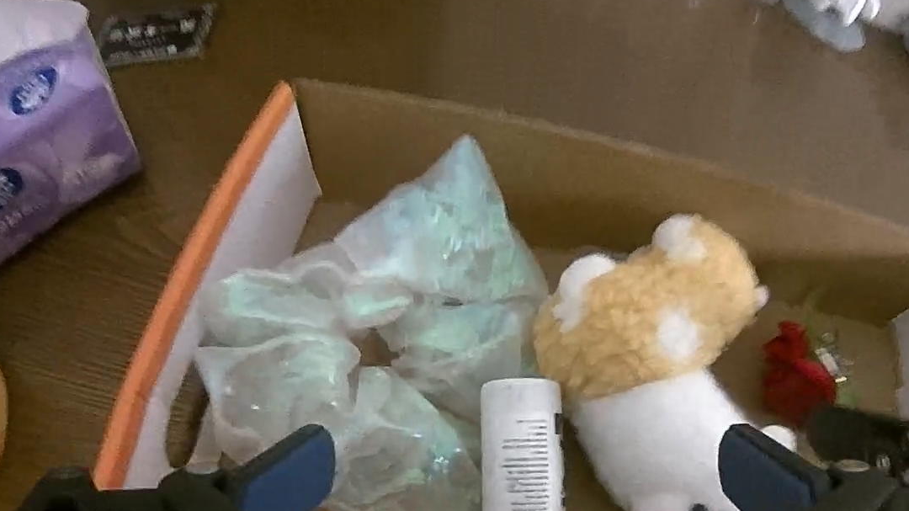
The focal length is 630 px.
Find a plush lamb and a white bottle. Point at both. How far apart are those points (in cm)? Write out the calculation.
Plush lamb: at (652, 378), depth ≈ 21.0 cm
White bottle: at (523, 487), depth ≈ 20.3 cm
Offset in the image plane ≈ 5.7 cm
Depth offset = 21.0 - 20.3 = 0.7 cm
Straight-line distance = sqrt(offset in the image plane^2 + depth offset^2) = sqrt(5.7^2 + 0.7^2) = 5.7 cm
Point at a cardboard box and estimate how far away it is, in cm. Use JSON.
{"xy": [401, 130], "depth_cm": 24.9}
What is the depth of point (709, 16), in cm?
44.7
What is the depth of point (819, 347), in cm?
25.2
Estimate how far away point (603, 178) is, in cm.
25.6
